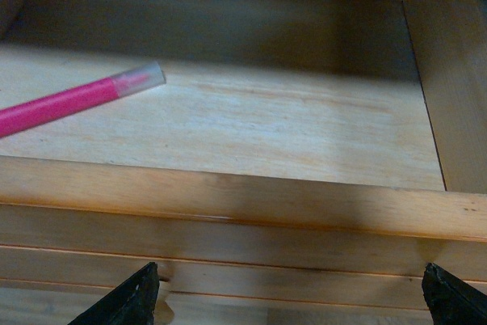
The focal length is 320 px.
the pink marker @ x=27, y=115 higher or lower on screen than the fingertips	Higher
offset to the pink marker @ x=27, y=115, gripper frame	Left 0.16 meters / up 0.01 meters / forward 0.13 meters
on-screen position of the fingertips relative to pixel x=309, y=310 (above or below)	Above
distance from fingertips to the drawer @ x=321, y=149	0.13 meters
